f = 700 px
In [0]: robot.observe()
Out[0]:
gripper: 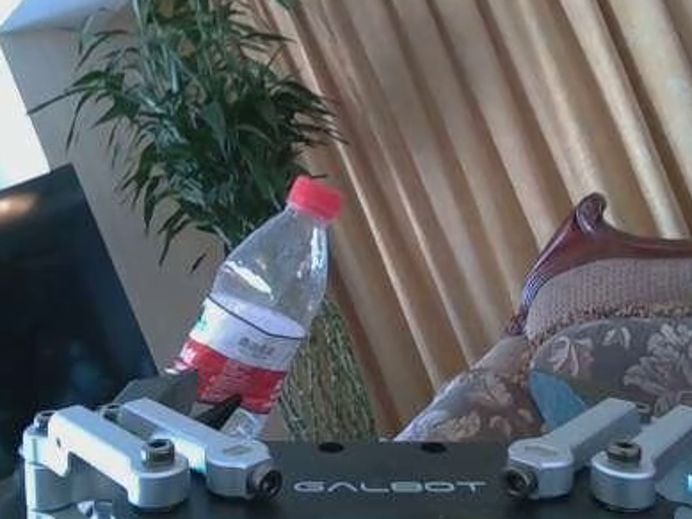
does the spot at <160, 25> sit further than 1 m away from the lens Yes
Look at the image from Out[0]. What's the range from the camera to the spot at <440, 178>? 2.57 m
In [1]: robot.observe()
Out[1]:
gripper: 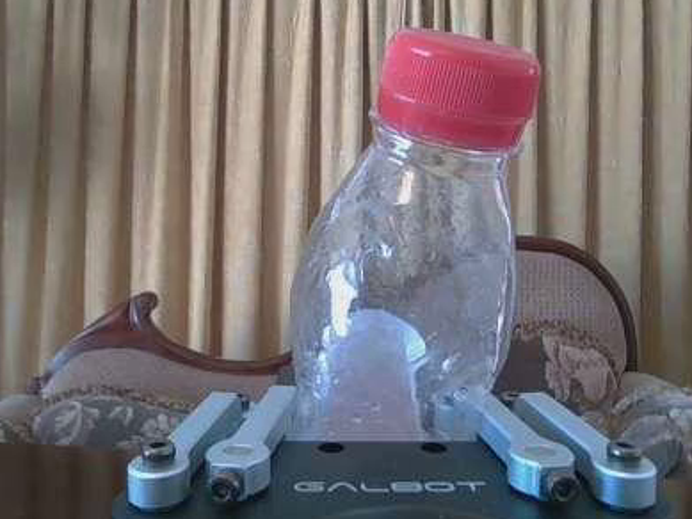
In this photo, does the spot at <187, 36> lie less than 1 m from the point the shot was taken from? No
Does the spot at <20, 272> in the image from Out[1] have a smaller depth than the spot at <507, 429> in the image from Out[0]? No
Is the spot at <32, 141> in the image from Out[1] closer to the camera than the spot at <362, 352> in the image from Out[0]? Yes
